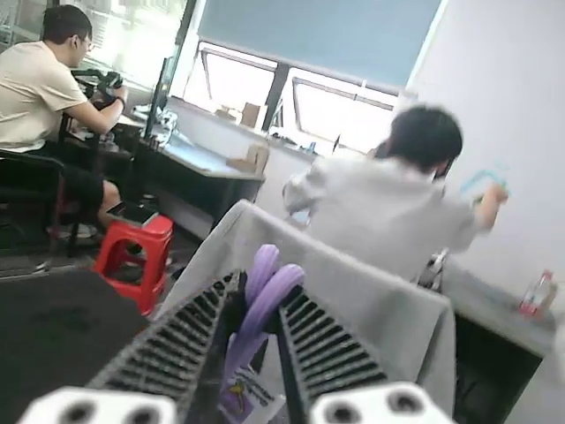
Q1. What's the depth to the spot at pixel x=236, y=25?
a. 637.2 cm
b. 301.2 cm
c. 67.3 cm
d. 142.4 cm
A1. b

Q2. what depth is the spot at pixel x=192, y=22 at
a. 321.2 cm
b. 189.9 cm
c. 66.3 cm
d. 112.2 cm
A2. a

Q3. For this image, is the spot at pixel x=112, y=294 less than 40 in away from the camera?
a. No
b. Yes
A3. b

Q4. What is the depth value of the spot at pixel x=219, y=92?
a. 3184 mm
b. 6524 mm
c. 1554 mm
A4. a

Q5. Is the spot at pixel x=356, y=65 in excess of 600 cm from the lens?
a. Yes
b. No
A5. b

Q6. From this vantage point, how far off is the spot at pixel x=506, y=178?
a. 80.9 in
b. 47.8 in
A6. a

